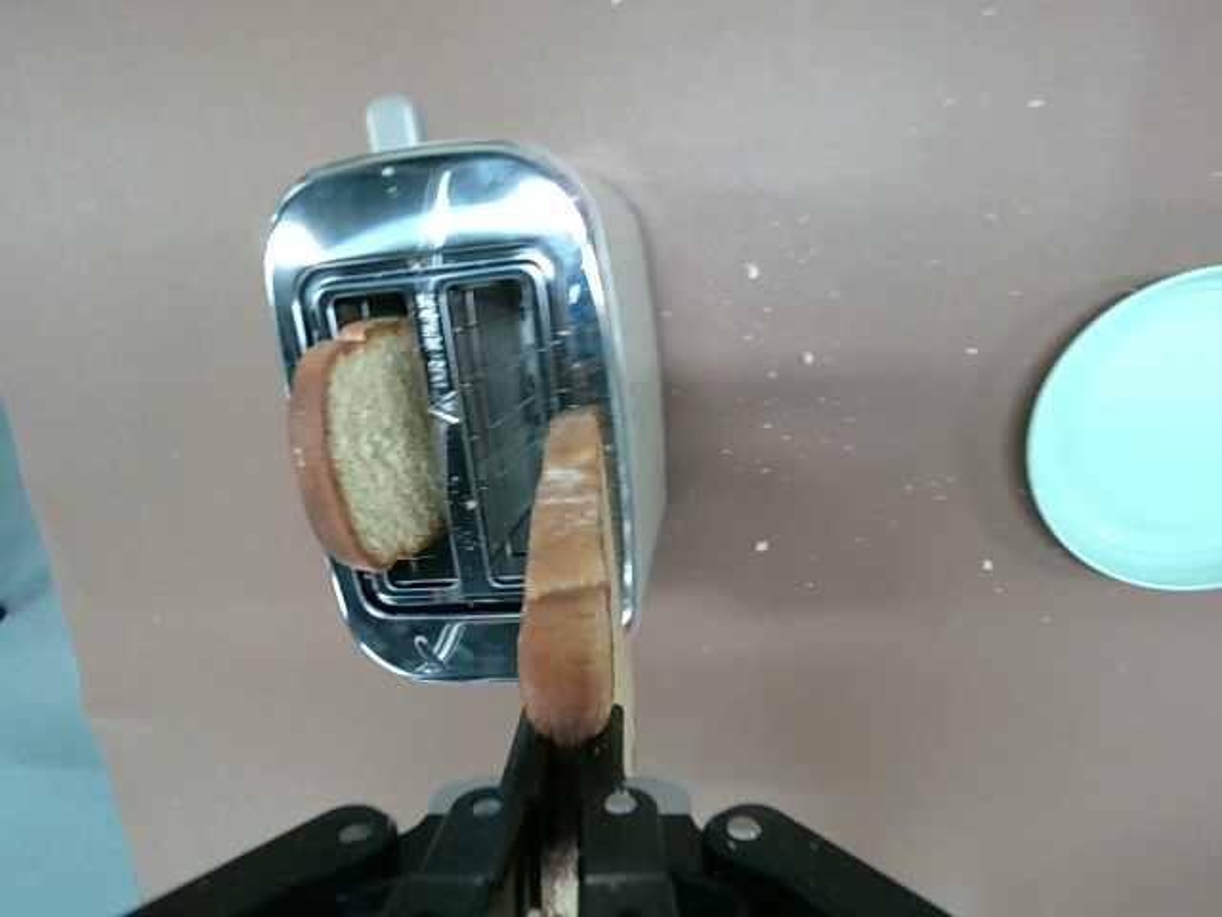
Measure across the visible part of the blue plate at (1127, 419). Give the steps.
Real size: about 17.6 cm
Opposite edges: (1124, 300), (1124, 579)
Size in pixels = 579 - 300 = 279 px
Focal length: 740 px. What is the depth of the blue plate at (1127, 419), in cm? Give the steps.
Depth = focal length * real size / size in pixels = 740 * 17.6 / 279 = 46.7 cm
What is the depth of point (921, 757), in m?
0.543
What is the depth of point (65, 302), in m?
0.532
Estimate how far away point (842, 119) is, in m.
0.432
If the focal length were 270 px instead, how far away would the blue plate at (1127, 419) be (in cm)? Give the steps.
Depth = focal length * real size / size in pixels = 270 * 17.6 / 279 = 17.0 cm
